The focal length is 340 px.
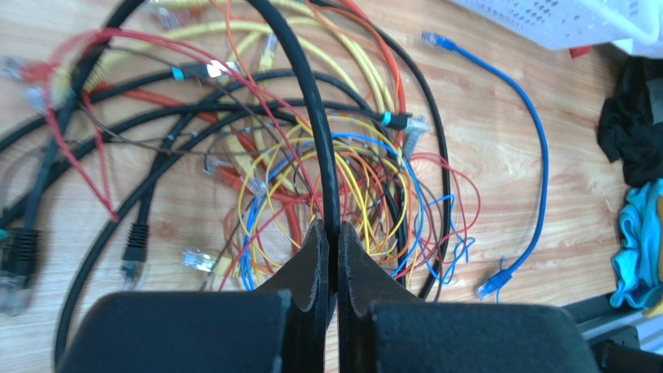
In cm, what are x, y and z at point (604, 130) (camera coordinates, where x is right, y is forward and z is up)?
(40.8, 50.5, 9.0)

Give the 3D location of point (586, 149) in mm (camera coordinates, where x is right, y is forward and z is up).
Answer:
(368, 490, 59)

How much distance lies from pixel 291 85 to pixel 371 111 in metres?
0.068

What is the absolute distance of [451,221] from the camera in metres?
0.332

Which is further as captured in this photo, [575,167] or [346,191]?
[575,167]

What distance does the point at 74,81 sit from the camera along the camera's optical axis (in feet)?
0.603

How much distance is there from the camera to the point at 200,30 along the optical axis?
0.752 feet

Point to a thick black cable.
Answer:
(311, 101)

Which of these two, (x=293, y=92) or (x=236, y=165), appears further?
(x=293, y=92)

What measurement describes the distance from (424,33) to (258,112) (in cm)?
19.2

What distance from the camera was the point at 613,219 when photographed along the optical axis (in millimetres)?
508

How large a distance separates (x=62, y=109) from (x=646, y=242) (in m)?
0.685

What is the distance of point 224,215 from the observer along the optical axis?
228mm

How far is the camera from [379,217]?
279mm

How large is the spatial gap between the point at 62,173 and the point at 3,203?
30mm

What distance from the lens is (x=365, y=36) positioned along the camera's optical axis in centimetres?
30.6

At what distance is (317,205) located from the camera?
0.248 meters

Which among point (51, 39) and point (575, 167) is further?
point (575, 167)
